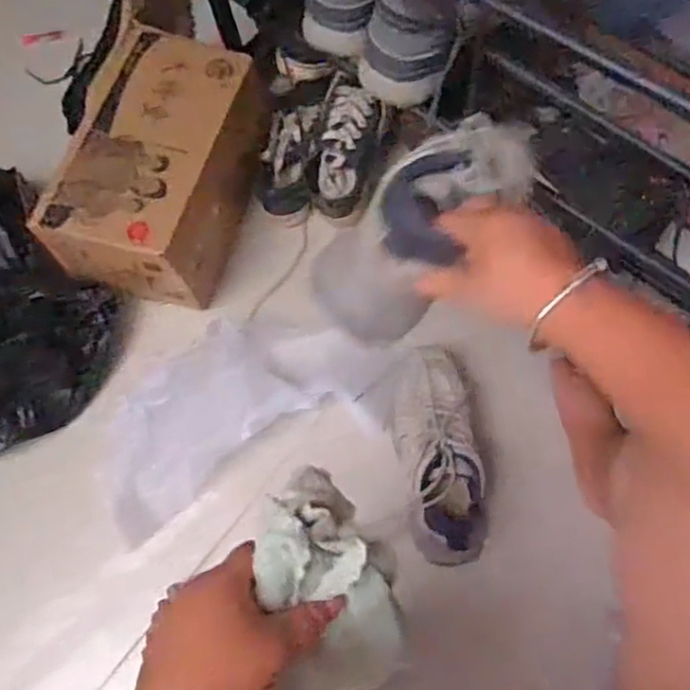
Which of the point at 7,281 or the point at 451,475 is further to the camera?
the point at 7,281

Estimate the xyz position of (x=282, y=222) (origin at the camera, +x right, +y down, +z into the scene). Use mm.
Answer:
(-83, -171, 982)

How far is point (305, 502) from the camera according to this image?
43.2 cm

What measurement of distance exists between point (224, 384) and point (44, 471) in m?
0.254

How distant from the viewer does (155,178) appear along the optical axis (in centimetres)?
84.2

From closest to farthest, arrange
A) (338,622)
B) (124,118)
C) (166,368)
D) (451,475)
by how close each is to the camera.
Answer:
1. (338,622)
2. (451,475)
3. (124,118)
4. (166,368)

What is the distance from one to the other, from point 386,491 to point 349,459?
0.063 meters

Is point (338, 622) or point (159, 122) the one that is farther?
point (159, 122)

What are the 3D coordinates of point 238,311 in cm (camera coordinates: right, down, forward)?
(-14.0, -4.5, 95.8)

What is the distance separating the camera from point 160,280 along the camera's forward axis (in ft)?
2.919

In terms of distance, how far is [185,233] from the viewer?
878 millimetres

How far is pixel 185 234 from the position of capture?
2.890 feet

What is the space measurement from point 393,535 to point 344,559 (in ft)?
1.502

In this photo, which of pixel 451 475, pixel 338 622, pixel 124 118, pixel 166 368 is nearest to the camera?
pixel 338 622

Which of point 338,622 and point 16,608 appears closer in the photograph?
point 338,622

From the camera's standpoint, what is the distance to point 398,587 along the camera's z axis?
0.866 metres

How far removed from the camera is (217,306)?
0.965m

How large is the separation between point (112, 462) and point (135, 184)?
0.369 m

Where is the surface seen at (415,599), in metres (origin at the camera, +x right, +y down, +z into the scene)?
(0.092, 0.317, 0.857)

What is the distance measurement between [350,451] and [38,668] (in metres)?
0.447

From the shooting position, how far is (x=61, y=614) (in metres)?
0.911

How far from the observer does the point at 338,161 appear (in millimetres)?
917

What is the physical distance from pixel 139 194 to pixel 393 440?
420 mm
